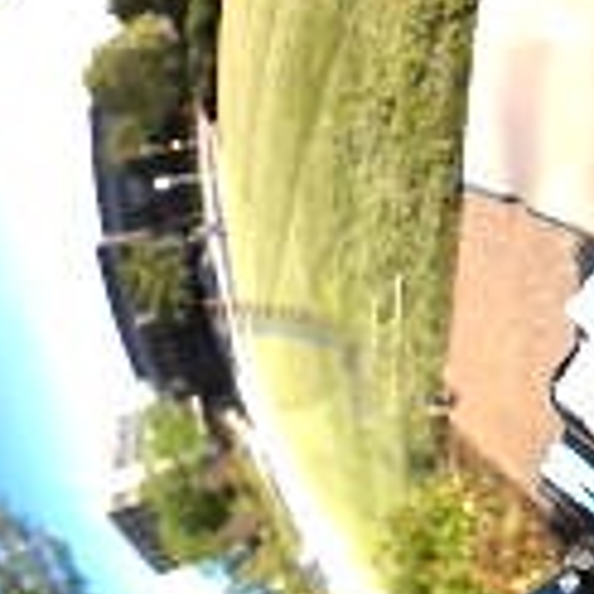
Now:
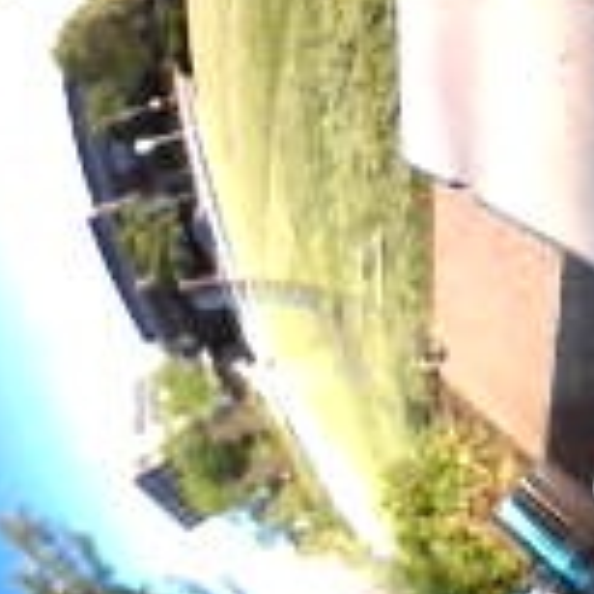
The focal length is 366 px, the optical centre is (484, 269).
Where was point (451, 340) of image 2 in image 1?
[463, 384]
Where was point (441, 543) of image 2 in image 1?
[442, 588]
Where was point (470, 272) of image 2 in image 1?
[489, 313]
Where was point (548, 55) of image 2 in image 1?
[591, 95]
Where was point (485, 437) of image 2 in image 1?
[491, 484]
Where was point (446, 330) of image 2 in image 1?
[459, 374]
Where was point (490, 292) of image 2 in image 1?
[507, 331]
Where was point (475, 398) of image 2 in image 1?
[483, 443]
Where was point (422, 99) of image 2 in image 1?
[486, 130]
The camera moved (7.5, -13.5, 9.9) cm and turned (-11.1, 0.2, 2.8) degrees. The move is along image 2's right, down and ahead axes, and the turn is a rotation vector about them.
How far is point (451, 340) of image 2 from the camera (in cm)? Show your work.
In image 1: (463, 384)
Lens distortion: small
With the camera's turn undone = (463, 384) rotated by (11.1, -0.2, -2.8) degrees = (466, 311)
Shift in y = 311 - 340 = -29 px
Pixels from centre = 311 - 269 = 42 px
Depth = (focal length * move down - pixels from centre * move ahead) / shift = (366 * (-13.5) - 42 * 9.9) / (-29) = (-4941 - 415.8) / (-29) = -5356.8 / (-29) = 184.7 cm
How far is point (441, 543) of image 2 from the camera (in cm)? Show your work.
In image 1: (442, 588)
Lens distortion: too large to triangulate
Depth: about 161.3 cm
